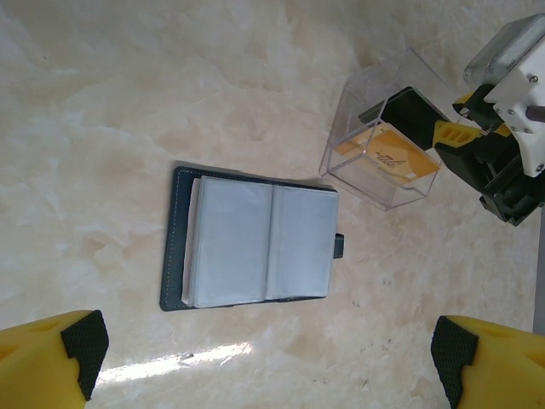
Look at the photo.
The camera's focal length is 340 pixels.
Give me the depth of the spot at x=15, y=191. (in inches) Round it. I'd say 8 inches.
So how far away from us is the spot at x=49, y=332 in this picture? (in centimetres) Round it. 8 centimetres or so.
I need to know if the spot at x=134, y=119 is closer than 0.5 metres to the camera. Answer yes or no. Yes.
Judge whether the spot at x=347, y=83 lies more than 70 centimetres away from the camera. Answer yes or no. No.
